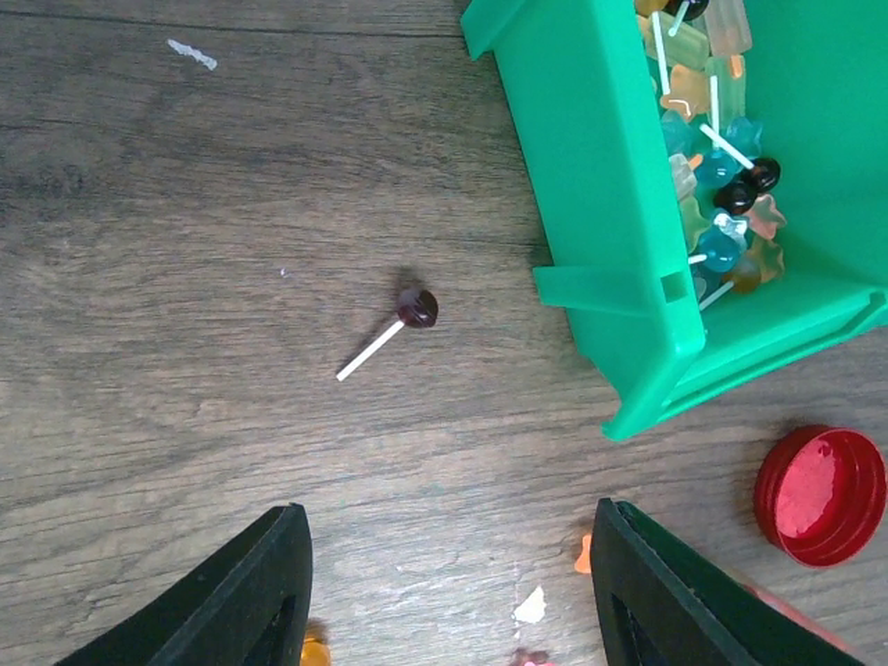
Q1. To put a marker next to the round red lid at pixel column 819, row 491 on the side farthest from the dark lollipop at pixel column 418, row 307, should it go on the right or left of the round red lid at pixel column 819, row 491 in the photo?
A) left B) right
A1. B)

Q2. Would pulling the round red lid at pixel column 819, row 491 to the right bring it closer to the centre of the photo?
A) no B) yes
A2. A)

Q3. If you spun the picture half a turn, which of the dark lollipop at pixel column 418, row 307 or the round red lid at pixel column 819, row 491 would sit lower in the frame?
A) the dark lollipop B) the round red lid
A3. A)

